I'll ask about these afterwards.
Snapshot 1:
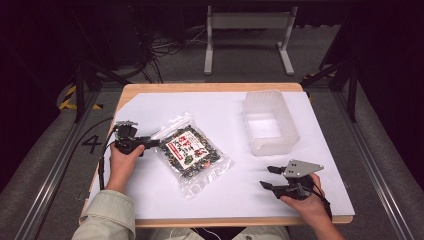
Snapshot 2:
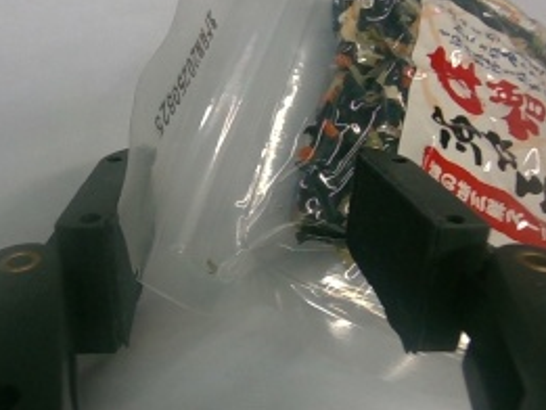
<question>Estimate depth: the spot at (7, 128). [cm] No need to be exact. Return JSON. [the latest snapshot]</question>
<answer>{"estimate_cm": 10}</answer>
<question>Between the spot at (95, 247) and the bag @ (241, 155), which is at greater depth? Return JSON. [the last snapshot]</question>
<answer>{"estimate": "bag @ (241, 155)"}</answer>
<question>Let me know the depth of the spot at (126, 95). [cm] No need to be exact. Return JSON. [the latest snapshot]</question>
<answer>{"estimate_cm": 12}</answer>
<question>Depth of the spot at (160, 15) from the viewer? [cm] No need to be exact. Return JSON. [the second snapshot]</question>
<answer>{"estimate_cm": 13}</answer>
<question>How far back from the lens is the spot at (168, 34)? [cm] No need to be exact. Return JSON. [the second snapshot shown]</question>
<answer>{"estimate_cm": 13}</answer>
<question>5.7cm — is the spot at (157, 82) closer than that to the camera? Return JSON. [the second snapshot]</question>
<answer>{"estimate": false}</answer>
